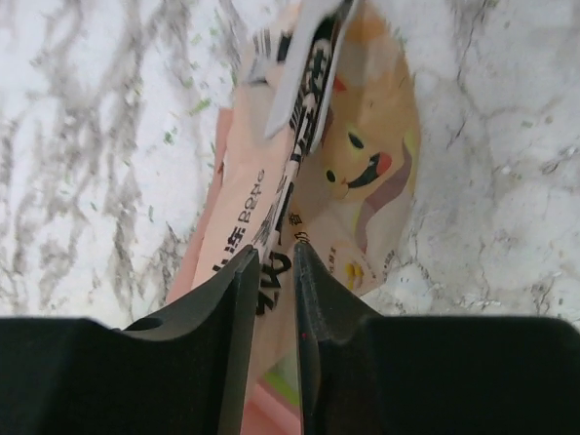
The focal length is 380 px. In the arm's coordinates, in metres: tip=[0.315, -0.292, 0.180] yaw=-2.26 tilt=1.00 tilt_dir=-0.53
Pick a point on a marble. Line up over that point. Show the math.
Marble: pixel (107, 64)
Spot straight below the gripper: (280, 253)
Gap right in the image ~ -0.224 m
Gap up in the image ~ 0.186 m
Image right, in the arm's axes = (cos(yaw), sin(yaw)) = (cos(-2.26), sin(-2.26)) = (-0.636, -0.772)
Image up, in the arm's axes = (-sin(yaw), cos(yaw)) = (0.772, -0.636)
Move = gap right * image right + gap up * image up = -0.224 * (-0.636, -0.772) + 0.186 * (0.772, -0.636) = (0.286, 0.055) m
New position = tip + move = (0.315, -0.292) + (0.286, 0.055) = (0.601, -0.237) m
Distance to move = sqrt(0.286**2 + 0.055**2) = 0.291 m
Lined up before the move (within 0.02 m)? 0.291 >= 0.02, so no
